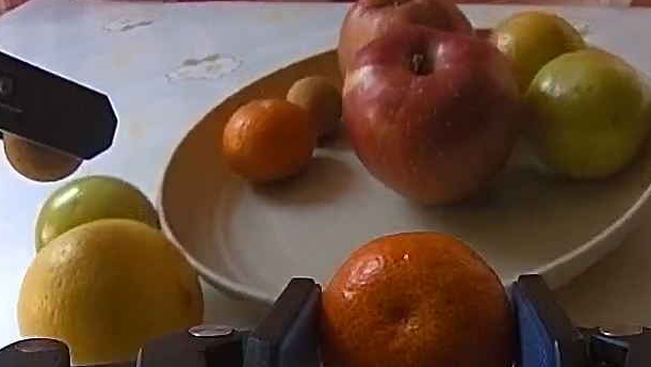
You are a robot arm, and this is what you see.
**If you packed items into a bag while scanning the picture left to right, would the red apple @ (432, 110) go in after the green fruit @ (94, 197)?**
yes

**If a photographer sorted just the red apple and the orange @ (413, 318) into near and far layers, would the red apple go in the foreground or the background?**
the background

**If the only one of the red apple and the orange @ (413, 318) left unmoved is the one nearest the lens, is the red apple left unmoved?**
no

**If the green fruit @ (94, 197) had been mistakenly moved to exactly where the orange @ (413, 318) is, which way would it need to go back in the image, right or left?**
left

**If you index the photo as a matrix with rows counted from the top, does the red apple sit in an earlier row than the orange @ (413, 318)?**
yes

